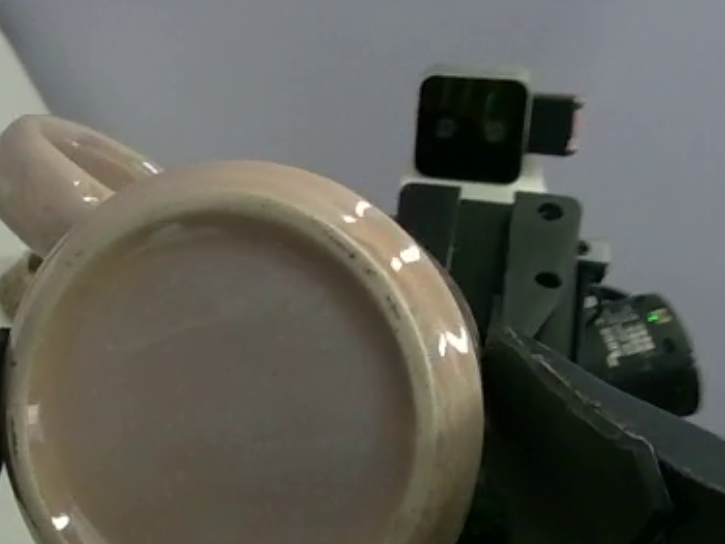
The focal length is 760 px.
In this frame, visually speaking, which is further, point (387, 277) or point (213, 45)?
point (213, 45)

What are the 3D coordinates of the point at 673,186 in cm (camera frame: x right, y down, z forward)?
(27.9, -7.7, 70.8)

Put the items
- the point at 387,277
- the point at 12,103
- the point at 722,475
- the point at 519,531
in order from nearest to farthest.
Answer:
the point at 722,475 → the point at 387,277 → the point at 519,531 → the point at 12,103

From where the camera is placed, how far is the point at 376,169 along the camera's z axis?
0.786 metres

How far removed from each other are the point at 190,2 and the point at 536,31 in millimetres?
376

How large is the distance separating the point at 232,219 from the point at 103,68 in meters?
0.836

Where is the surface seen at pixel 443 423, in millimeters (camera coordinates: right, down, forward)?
(11, 22, 110)

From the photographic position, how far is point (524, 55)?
2.403ft

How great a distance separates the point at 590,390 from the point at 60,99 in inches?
35.25

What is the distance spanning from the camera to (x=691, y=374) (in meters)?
0.318

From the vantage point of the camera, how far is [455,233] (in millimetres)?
258

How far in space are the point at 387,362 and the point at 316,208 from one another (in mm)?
25

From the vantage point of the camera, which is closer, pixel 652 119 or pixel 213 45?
pixel 652 119

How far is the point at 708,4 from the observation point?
2.244 ft

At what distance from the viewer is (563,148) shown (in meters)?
0.296

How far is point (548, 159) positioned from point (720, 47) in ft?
0.561

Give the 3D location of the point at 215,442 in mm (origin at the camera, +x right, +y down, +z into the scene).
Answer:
(-23, 26, 114)

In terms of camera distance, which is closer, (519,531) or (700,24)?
(519,531)

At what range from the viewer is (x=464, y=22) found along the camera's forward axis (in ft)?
2.446

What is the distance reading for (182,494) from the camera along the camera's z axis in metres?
0.115

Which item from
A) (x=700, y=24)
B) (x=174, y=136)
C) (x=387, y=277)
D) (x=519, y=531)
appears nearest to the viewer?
(x=387, y=277)

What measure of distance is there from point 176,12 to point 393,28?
0.828ft

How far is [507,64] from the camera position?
0.739m
